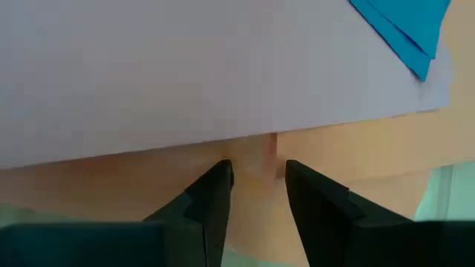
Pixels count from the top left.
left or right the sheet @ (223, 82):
Left
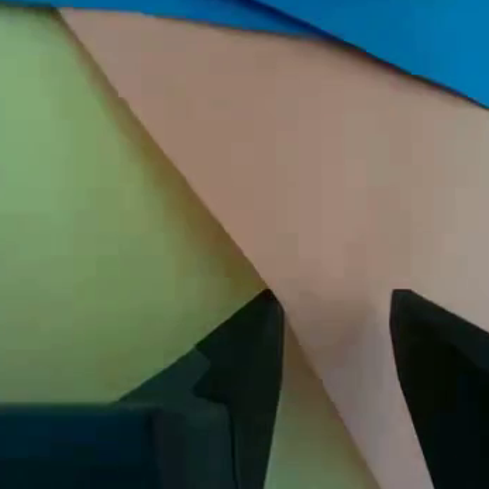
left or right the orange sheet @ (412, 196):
Right
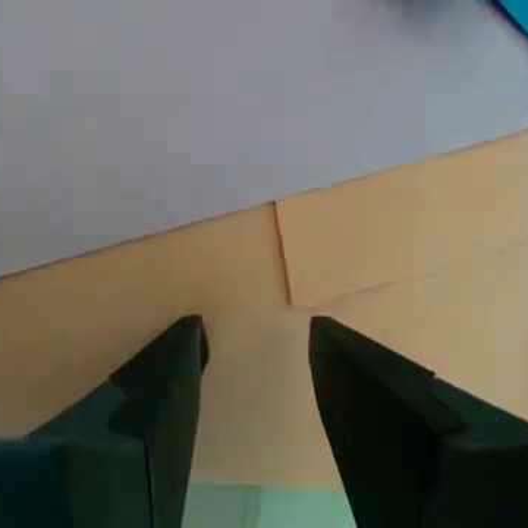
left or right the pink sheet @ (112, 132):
Left
